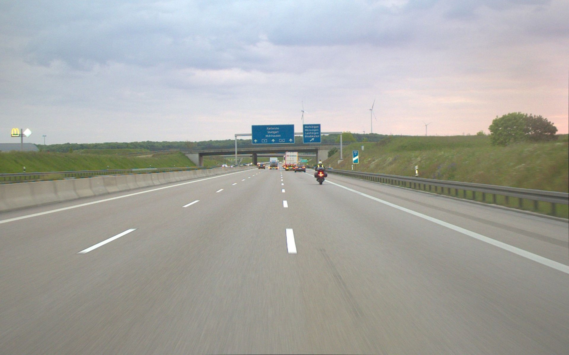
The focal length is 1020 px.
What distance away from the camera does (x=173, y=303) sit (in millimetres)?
10970

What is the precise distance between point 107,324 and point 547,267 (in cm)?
775

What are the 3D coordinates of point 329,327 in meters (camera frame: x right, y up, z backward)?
(0.44, -1.42, -9.44)

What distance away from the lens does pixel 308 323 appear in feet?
31.4

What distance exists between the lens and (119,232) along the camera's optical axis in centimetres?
2158

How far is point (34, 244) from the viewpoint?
60.2 feet

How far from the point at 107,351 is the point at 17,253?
355 inches

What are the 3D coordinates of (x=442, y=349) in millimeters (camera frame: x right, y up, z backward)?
(1314, -1432, -8334)

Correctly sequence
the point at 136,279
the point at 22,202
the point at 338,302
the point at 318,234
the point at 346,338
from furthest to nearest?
the point at 22,202 → the point at 318,234 → the point at 136,279 → the point at 338,302 → the point at 346,338

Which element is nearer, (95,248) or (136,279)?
(136,279)

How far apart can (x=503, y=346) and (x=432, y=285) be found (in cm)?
417

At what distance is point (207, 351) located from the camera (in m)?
8.12

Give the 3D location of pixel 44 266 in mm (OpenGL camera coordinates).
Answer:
(-3449, -1341, -14709)

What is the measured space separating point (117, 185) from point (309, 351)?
4131 centimetres

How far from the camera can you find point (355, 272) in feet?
46.4

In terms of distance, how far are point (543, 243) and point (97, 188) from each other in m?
27.9

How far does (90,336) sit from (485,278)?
6430 mm

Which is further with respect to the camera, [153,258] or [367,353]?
[153,258]

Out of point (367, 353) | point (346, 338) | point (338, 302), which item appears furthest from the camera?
point (338, 302)

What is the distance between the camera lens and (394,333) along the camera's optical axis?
9.12 m

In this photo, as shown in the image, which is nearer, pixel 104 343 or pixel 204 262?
pixel 104 343

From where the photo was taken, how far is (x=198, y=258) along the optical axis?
16.1m

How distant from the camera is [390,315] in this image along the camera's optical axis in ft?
33.3
